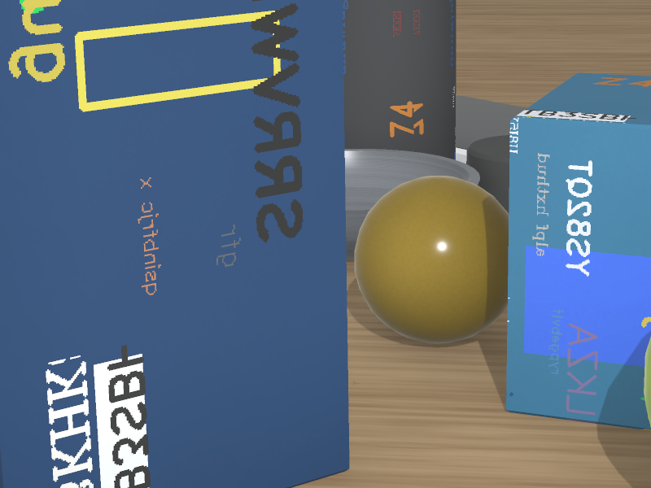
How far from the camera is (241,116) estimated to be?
300 millimetres

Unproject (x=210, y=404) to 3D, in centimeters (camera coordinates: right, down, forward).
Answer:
(-2.2, 3.1, 31.1)

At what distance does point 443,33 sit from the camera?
539mm

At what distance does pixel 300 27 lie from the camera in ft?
0.996

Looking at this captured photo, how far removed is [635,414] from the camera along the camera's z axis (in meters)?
0.353

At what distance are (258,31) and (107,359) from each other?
67 millimetres

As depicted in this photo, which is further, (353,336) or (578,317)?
(353,336)

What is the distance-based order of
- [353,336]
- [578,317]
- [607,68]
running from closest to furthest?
[578,317] → [353,336] → [607,68]

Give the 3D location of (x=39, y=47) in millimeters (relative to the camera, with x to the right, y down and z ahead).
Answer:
(-49, -34, 274)

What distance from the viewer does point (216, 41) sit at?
0.963 ft

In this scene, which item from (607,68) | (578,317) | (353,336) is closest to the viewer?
(578,317)

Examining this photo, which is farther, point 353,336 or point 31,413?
point 353,336

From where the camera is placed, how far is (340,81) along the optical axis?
1.022 ft

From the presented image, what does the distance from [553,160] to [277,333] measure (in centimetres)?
7.4

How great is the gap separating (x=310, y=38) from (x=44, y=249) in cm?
6.6

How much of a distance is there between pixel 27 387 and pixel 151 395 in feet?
0.086

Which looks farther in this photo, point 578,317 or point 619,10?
point 619,10

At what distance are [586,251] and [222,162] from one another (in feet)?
0.298

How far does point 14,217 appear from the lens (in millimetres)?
278

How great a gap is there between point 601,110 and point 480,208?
5.3 centimetres

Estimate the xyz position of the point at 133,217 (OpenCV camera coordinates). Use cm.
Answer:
(-3.5, -0.5, 29.2)

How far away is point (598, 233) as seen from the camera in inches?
13.58

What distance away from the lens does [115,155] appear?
287 millimetres
